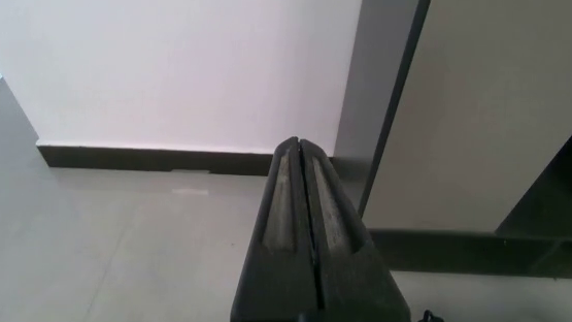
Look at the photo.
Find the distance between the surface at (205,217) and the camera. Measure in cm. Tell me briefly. Approximately 65.9 centimeters.
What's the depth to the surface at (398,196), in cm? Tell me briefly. Looks like 44.2 centimeters.
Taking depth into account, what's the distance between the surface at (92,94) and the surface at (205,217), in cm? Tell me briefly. Best guess: 31.9 centimeters.
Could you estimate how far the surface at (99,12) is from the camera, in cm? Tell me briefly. It's roughly 52.1 centimeters from the lens.
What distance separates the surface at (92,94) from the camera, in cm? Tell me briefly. Roughly 62.3 centimeters.
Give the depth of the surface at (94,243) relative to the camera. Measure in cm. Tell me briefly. The depth is 60.7 centimeters.
